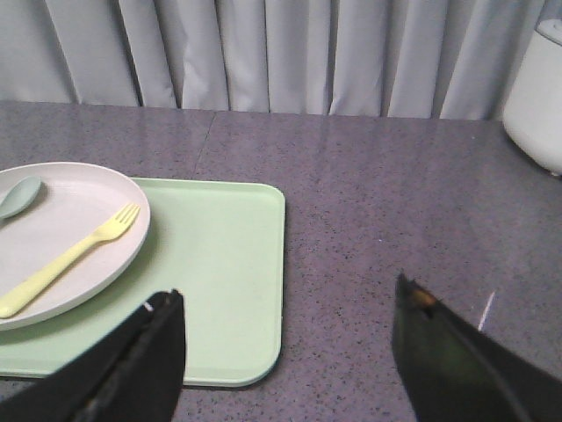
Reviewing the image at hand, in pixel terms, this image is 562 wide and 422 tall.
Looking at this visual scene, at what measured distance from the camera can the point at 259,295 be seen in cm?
38.9

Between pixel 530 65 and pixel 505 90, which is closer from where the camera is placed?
pixel 530 65

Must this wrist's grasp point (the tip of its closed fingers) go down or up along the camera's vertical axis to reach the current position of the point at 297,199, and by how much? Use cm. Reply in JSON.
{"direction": "up", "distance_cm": 3.4}

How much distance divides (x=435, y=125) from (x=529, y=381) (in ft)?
2.241

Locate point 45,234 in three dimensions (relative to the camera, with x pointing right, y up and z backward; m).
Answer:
(-0.240, -0.034, -0.449)

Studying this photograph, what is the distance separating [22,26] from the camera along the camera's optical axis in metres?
0.676

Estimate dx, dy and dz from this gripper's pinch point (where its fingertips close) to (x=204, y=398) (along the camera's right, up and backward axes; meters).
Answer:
(-0.056, -0.109, -0.194)

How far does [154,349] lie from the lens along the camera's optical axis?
0.306ft

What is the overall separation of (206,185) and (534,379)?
1.546 ft

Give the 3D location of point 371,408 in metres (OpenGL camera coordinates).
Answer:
(0.066, -0.147, -0.309)

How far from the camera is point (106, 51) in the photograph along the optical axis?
691 mm

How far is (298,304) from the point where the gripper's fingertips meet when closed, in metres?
0.274

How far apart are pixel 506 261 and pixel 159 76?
0.573 metres

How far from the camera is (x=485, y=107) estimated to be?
2.343ft

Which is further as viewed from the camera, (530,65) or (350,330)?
(530,65)

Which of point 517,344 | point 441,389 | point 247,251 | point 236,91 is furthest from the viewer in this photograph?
point 236,91

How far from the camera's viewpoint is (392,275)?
0.417m

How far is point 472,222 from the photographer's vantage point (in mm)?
491

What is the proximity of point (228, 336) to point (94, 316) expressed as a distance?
0.382ft

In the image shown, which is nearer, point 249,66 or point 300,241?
point 300,241

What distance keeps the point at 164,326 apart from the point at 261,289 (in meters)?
0.301

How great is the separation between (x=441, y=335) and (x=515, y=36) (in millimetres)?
696

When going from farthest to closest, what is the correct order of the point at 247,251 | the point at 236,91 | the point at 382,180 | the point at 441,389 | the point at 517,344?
the point at 236,91 → the point at 382,180 → the point at 247,251 → the point at 517,344 → the point at 441,389

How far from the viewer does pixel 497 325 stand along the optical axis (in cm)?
37.2

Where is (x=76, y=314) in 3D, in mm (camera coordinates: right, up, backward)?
(-170, -96, -369)

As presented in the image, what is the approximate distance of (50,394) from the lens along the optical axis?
0.069m

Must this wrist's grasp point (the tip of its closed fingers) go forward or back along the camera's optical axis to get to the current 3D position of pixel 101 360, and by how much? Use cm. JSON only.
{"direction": "back", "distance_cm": 3.7}
